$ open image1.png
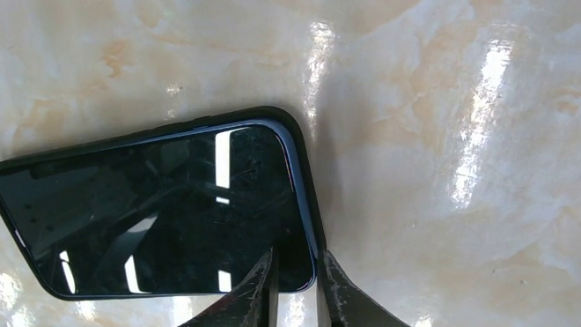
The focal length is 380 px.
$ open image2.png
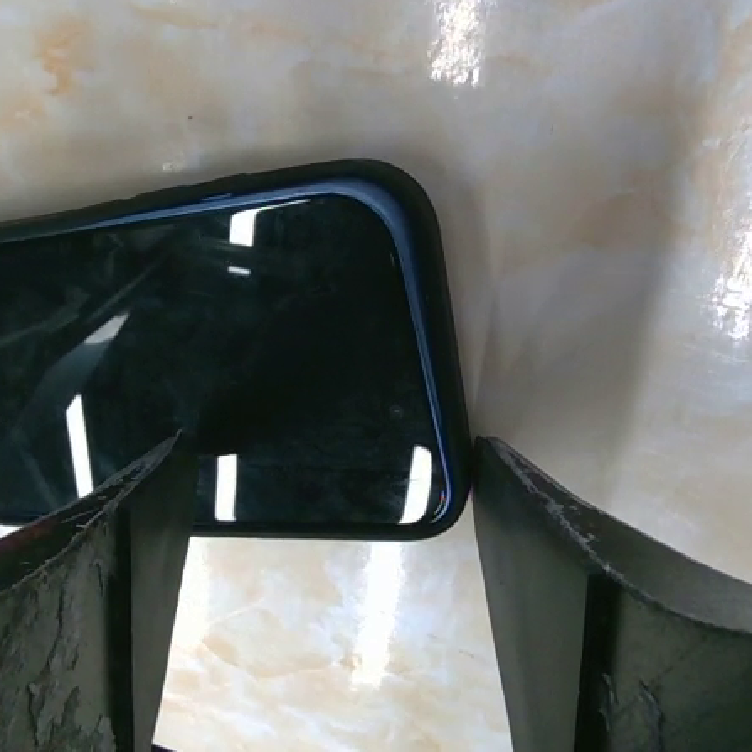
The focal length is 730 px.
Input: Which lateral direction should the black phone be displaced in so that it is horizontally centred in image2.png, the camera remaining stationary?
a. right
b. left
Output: a
